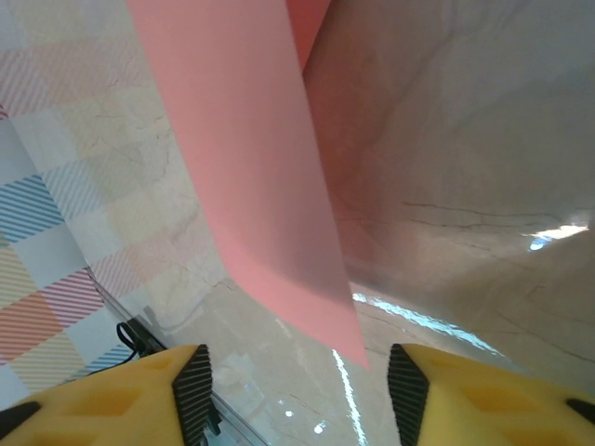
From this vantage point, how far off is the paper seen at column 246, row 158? 11.9 centimetres.
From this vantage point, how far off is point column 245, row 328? 19.9 centimetres.
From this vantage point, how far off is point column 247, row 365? 22.7 centimetres.
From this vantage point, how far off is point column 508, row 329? 8.1 centimetres.
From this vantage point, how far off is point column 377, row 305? 10.9 centimetres.
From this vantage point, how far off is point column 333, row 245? 11.0 centimetres.
